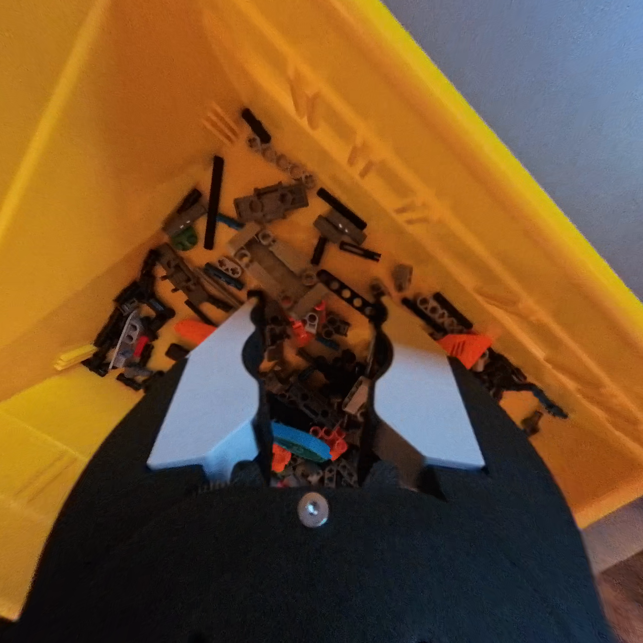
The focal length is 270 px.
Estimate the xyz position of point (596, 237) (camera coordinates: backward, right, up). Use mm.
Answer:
(-149, 152, 46)

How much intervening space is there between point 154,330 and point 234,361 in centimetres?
10.2

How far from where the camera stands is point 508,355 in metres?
0.16

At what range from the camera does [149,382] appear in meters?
0.17

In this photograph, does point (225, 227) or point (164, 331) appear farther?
point (164, 331)

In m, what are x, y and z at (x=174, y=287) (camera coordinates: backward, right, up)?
(-0.156, -0.085, 0.019)

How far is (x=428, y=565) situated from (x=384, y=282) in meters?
0.13

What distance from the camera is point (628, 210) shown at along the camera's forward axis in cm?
14.5

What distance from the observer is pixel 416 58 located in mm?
47

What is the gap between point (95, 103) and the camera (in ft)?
0.23

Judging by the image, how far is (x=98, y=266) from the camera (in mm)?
120

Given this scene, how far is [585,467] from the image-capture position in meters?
0.16

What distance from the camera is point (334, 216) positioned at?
0.14 m

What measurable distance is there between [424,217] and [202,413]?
0.09 m

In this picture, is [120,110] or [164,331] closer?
[120,110]

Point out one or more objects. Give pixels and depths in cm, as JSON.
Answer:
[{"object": "orange connector", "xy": [330, 440], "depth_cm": 17.8}, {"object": "orange wedge panel", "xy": [464, 348], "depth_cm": 15.4}, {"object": "yellow plastic bin", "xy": [400, 146], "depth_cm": 6.9}, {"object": "long black axle", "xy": [214, 202], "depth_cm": 13.9}]

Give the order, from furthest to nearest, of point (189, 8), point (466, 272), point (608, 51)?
point (608, 51) > point (466, 272) > point (189, 8)

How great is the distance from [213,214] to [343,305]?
0.09m
